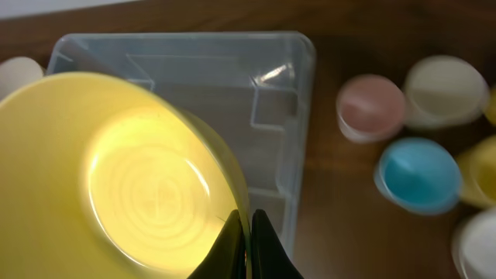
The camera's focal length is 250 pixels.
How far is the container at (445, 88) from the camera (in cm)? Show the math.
Physical size ≈ 8.1 cm
Opposite edges: (443, 56), (448, 125)
Apparent size = √((448 - 443)² + (125 - 56)²) = 69 px
Depth = focal length × physical size / apparent size = 250 × 8.1 / 69 = 29.3 cm
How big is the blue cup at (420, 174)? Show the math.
Physical size ≈ 8.0 cm
Opposite edges: (404, 208), (436, 144)
Apparent size = √((436 - 404)² + (208 - 144)²) = 72 px
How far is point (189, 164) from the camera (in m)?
0.134
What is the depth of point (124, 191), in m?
0.142
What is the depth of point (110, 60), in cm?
39.6
